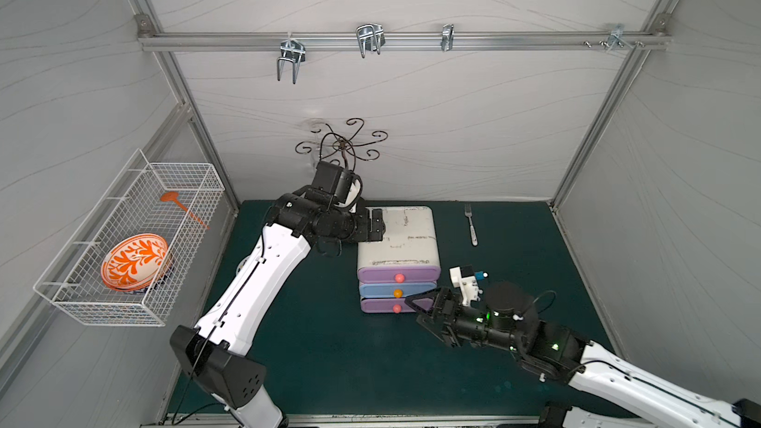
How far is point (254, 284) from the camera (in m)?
0.462
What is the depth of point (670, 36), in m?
0.791
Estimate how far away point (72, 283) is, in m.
0.576
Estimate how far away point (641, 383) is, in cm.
46.3
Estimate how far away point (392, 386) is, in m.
0.837
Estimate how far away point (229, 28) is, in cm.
81.8
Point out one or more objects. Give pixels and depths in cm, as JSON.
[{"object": "silver fork", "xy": [467, 208], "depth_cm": 121.8}]
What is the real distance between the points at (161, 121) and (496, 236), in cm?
103.0
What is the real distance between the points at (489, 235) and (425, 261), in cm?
43.6
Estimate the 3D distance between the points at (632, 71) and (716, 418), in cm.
83.3
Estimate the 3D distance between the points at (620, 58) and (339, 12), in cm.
73.2
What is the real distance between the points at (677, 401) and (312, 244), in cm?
53.8
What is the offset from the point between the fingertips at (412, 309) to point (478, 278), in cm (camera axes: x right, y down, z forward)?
12.6, -6.3, -1.6
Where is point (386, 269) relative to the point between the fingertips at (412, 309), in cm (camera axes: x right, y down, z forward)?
-5.3, -6.6, 12.2
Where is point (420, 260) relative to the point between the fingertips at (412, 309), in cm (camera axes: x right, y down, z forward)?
2.9, -8.7, 12.2
